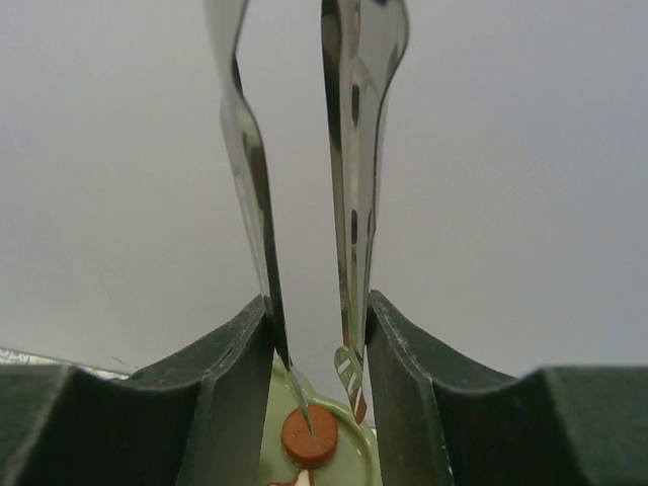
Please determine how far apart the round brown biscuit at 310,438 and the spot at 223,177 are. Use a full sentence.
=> The 3D distance between the round brown biscuit at 310,438 and the spot at 223,177 comes to 24.6 cm.
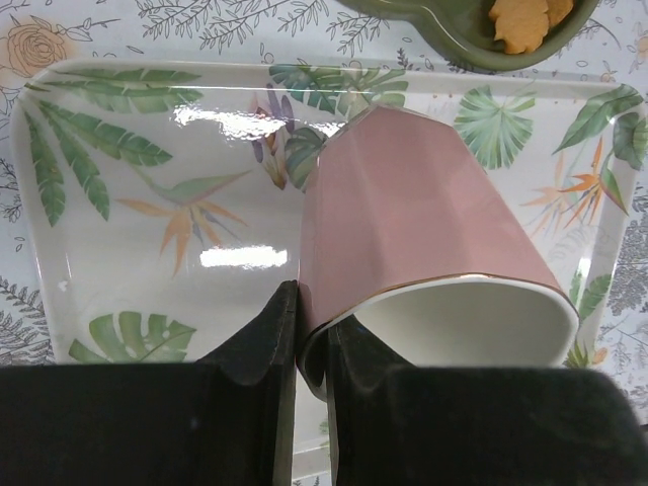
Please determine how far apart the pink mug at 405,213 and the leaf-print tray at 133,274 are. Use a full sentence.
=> The 3D distance between the pink mug at 405,213 and the leaf-print tray at 133,274 comes to 19.9 cm.
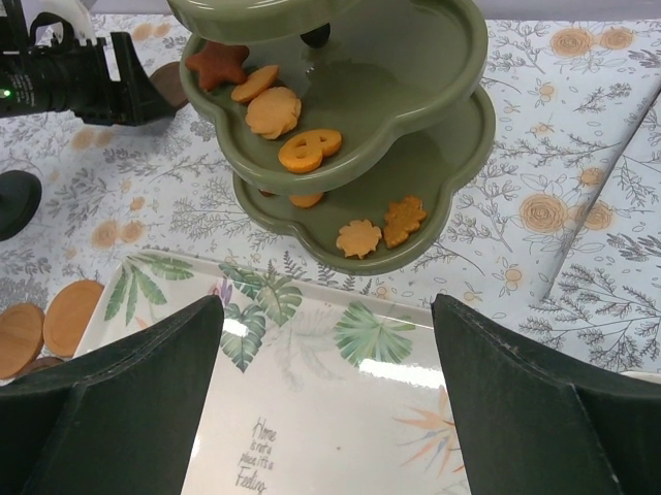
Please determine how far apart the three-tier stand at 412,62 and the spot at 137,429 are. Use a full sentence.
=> The 3D distance between the three-tier stand at 412,62 and the spot at 137,429 comes to 29.4 cm.
